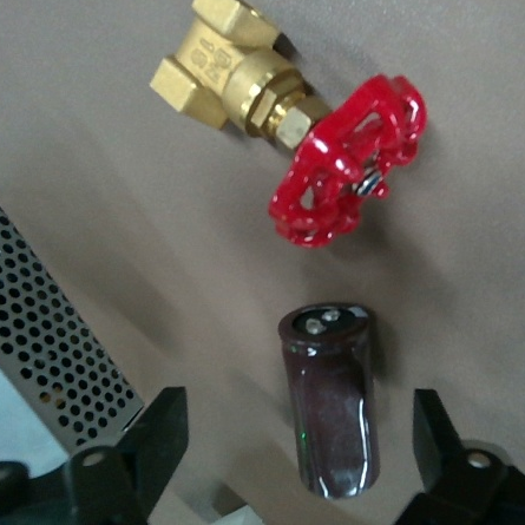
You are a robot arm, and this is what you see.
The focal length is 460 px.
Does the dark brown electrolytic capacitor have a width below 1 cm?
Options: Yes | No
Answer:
No
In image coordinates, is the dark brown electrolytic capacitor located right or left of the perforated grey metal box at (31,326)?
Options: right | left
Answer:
right
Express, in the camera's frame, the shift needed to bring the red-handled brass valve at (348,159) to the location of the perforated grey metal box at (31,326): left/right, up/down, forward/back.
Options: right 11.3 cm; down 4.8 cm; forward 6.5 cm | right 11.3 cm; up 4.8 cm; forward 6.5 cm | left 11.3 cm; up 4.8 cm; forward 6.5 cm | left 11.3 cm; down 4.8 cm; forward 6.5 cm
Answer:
left 11.3 cm; down 4.8 cm; forward 6.5 cm
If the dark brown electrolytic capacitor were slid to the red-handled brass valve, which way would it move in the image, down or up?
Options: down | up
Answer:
up
